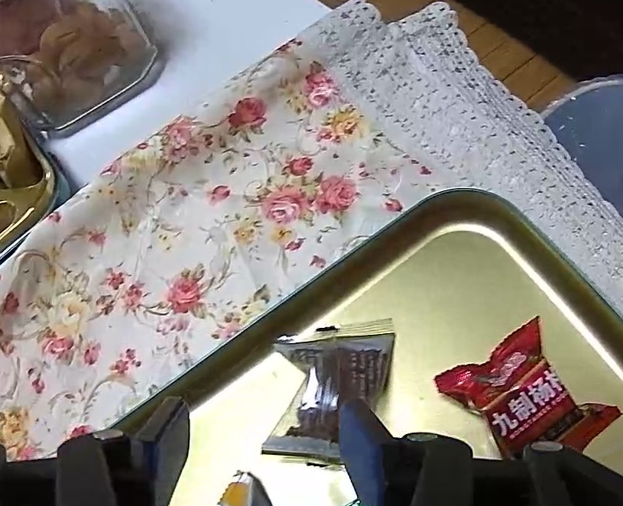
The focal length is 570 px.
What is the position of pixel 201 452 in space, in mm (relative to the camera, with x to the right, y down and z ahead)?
(-57, 105, 284)

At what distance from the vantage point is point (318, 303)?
30.2 cm

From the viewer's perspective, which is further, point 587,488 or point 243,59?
point 243,59

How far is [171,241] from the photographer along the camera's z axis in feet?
1.143

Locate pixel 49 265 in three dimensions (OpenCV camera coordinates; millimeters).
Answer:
(-167, 7, 337)

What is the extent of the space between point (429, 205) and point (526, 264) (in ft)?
0.203

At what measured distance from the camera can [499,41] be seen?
74.6cm

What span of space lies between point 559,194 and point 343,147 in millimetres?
136

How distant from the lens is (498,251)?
300 mm

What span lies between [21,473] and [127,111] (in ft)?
1.249

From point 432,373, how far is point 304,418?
0.232 ft

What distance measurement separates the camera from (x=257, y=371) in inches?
11.72

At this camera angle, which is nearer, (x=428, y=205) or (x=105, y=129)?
(x=428, y=205)

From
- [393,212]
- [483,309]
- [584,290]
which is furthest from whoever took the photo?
[393,212]

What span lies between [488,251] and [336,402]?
0.388 feet

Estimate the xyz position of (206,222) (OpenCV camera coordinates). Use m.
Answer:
(-0.065, -0.019, 0.350)

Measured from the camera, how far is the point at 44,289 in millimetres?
340

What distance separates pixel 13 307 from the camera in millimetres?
330

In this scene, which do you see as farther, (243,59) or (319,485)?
(243,59)

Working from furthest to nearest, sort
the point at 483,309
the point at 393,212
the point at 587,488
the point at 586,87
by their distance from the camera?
the point at 586,87
the point at 393,212
the point at 483,309
the point at 587,488

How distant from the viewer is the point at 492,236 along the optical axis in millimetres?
303

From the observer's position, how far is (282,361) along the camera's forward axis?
0.977ft

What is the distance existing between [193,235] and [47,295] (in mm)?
105
